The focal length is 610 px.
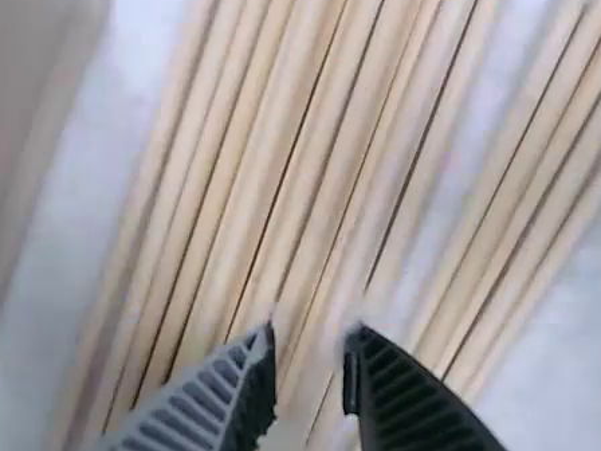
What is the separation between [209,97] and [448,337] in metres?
0.085

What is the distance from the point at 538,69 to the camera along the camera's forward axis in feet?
0.449

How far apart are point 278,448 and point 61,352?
0.217 feet

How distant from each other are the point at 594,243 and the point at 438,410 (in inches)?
2.61

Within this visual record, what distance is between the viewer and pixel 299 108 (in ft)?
0.473

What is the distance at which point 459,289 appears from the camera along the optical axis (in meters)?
0.153

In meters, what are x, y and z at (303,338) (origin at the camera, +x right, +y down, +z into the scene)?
(0.001, 0.030, 0.160)

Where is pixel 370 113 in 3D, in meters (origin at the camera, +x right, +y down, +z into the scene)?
(0.016, -0.026, 0.143)

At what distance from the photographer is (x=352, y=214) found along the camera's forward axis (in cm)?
15.0

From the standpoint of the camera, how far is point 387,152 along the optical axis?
14.5 centimetres

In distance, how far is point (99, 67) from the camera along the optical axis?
0.146 m

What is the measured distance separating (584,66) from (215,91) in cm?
8.3

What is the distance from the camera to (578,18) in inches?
5.25

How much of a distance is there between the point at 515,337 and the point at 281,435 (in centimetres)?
6.8

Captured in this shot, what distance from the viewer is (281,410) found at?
0.546 feet

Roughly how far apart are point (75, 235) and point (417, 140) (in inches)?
3.56

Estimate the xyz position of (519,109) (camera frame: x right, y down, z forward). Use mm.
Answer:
(50, -26, 140)

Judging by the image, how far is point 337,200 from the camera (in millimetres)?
149
